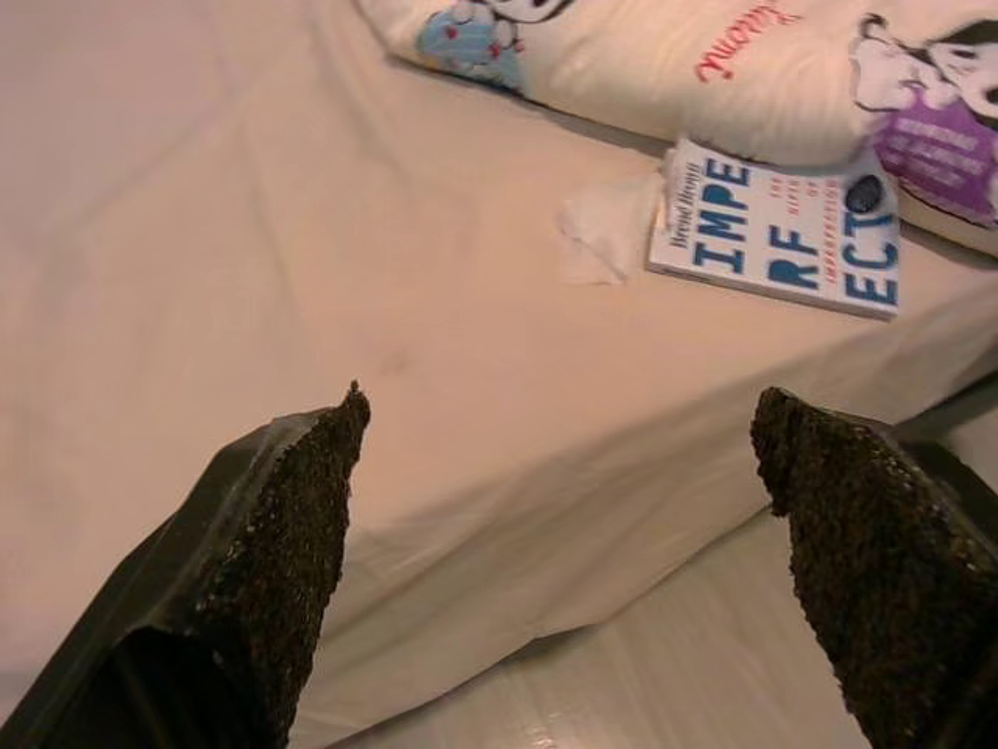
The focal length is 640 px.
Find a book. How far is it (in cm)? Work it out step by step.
Pixel: (796, 234)
Edges: (663, 196), (896, 238)
Apparent size = sqrt((896 - 663)**2 + (238 - 196)**2) = 237 px
Real size ~ 19.9 cm
Depth = focal length * real size / apparent size = 640 * 19.9 / 237 = 53.7 cm
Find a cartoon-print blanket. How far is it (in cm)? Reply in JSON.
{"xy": [782, 81], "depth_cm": 54.9}
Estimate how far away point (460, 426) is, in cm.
45.9
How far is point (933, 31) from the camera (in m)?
0.57
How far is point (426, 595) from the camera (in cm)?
48.9
